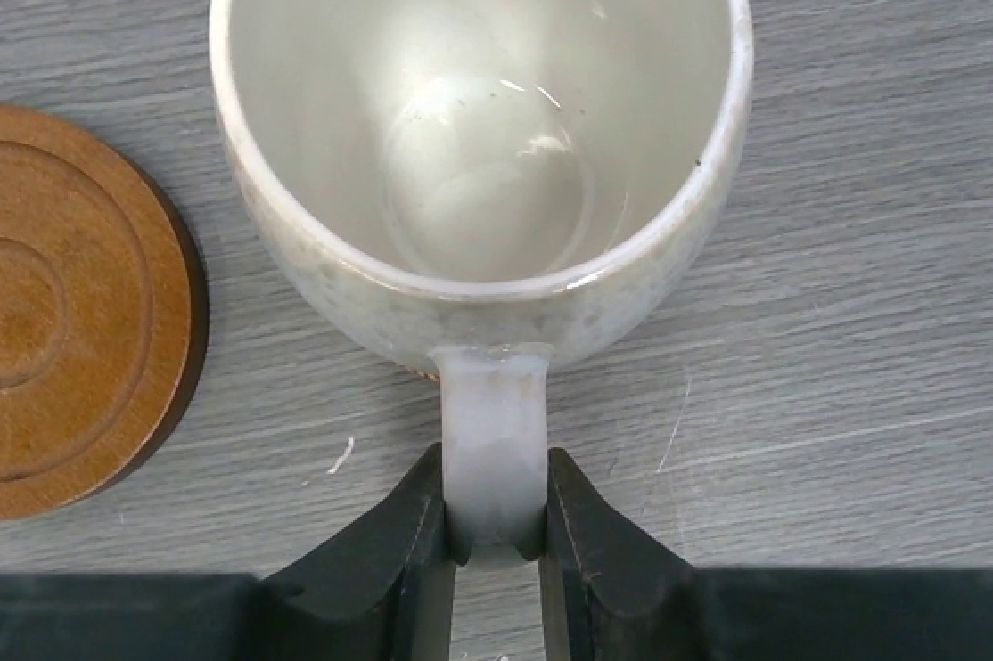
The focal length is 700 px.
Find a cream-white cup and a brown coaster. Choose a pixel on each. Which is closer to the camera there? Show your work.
Cream-white cup: pixel (484, 138), depth ≈ 15.9 cm
Brown coaster: pixel (75, 277), depth ≈ 18.4 cm
Depths: 15.9 < 18.4
Answer: cream-white cup
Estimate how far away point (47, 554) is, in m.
0.19
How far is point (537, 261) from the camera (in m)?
0.17
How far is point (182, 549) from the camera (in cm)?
19.3
